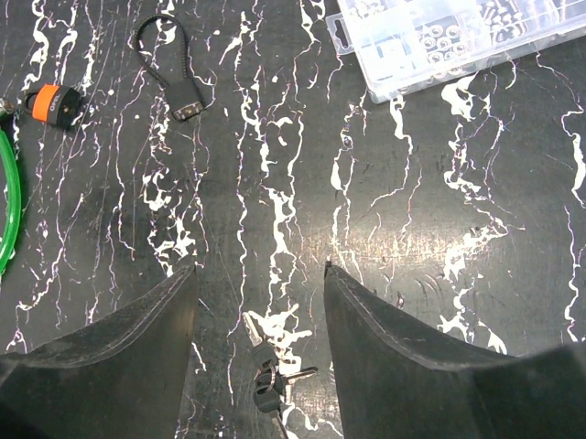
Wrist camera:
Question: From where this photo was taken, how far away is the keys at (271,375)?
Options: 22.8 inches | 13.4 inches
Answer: 13.4 inches

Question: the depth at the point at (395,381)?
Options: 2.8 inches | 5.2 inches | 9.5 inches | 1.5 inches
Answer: 2.8 inches

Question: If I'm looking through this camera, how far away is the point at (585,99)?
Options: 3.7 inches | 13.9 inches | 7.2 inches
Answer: 13.9 inches

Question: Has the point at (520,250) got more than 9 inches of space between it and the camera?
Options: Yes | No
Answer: Yes

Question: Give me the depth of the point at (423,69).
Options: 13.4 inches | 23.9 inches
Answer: 13.4 inches

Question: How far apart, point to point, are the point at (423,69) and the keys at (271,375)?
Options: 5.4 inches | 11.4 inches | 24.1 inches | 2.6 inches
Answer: 11.4 inches

